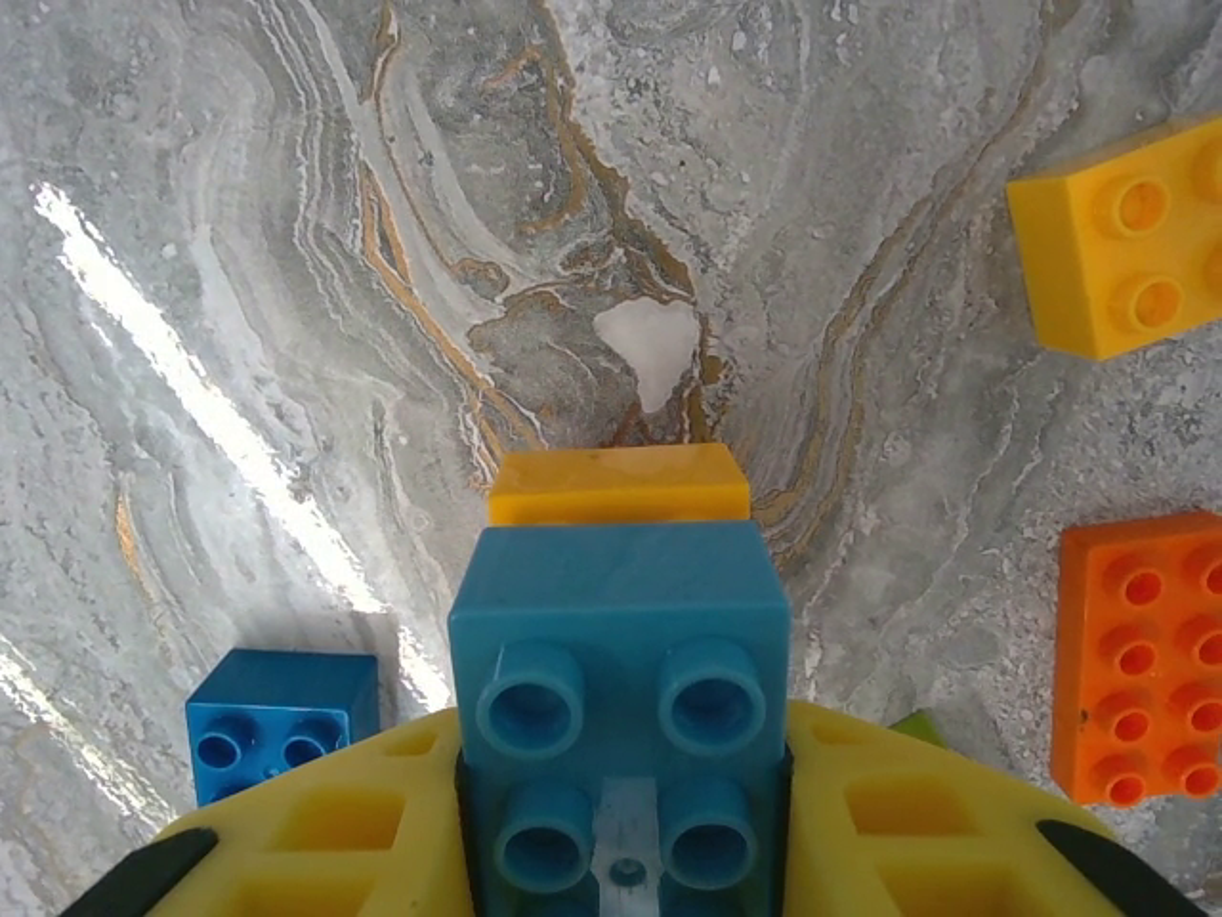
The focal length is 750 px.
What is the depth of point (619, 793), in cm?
7.6
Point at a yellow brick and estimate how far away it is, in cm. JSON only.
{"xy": [694, 482], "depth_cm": 10.1}
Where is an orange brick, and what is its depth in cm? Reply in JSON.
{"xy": [1138, 629], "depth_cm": 15.0}
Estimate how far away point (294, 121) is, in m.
0.13
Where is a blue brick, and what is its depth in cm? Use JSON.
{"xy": [270, 711], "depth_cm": 14.2}
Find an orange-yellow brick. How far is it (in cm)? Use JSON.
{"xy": [1117, 228], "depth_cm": 11.5}
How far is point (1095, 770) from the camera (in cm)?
16.1
